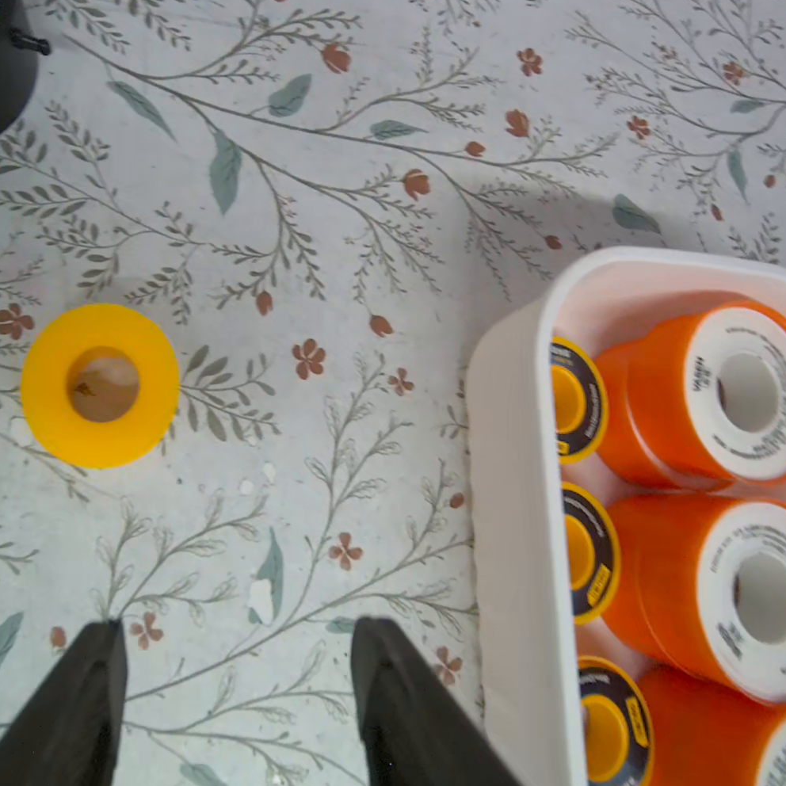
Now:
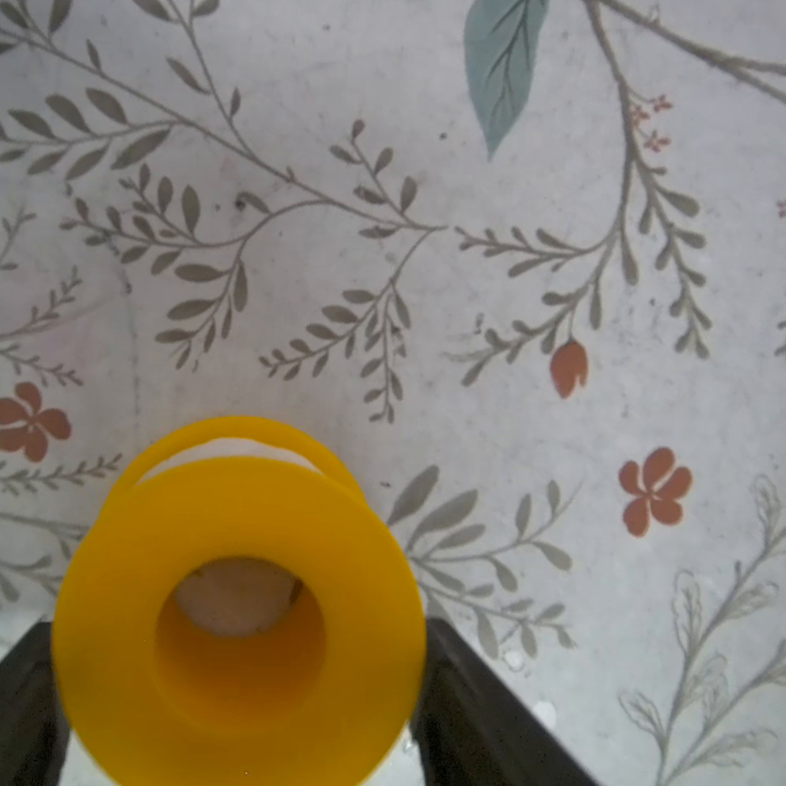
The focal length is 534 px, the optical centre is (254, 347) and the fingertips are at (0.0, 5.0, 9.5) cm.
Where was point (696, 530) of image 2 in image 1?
[330, 377]
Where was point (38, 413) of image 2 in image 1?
[18, 317]
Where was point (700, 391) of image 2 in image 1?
[323, 314]
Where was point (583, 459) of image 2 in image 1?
[275, 343]
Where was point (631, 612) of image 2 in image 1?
[305, 416]
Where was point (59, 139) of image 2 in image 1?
[37, 203]
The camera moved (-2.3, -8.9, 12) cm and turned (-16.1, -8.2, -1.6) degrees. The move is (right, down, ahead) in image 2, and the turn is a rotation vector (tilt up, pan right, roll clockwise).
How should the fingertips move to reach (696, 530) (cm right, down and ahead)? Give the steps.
In image 1: (330, 377)
Lens distortion: small
With the camera's turn undone = (330, 377) rotated by (16.1, 8.2, 1.6) degrees = (415, 227)
Parallax in y = 227 - 530 = -303 px
Pixels from centre = 227 - 347 = -120 px
Depth = (focal length * move down - pixels from centre * move ahead) / parallax = (534 * (-8.9) - (-120) * 12) / (-303) = (-4752.6 - (-1440)) / (-303) = -3312.6 / (-303) = 10.9 cm
Right of the camera ~ 9.1 cm
Down from the camera ~ 3.5 cm
Offset = (right, down, depth) - fingertips = (9.1, 3.5, 10.9) - (0.0, 5.0, 9.5) = (9.1, -1.5, 1.4) cm
Between the fingers? no
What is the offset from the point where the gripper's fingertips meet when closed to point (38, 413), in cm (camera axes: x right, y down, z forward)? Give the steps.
In image 1: (18, 317)
Lens distortion: small
With the camera's turn undone = (18, 317) rotated by (16.1, 8.2, 1.6) degrees = (97, 160)
Parallax in y = 160 - 413 = -253 px
Pixels from centre = 160 - 347 = -187 px
Depth = (focal length * move down - pixels from centre * move ahead) / parallax = (534 * (-8.9) - (-187) * 12) / (-253) = (-4752.6 - (-2244)) / (-253) = -2508.6 / (-253) = 9.9 cm
Right of the camera = (x - centre x) * depth / focal length = (38 - 254) * 9.9 / 534 = -4.0 cm
Down from the camera = (y - centre y) * depth / focal length = (413 - 347) * 9.9 / 534 = 1.2 cm
Offset = (right, down, depth) - fingertips = (-4.0, 1.2, 9.9) - (0.0, 5.0, 9.5) = (-4.0, -3.8, 0.4) cm
Between the fingers? no
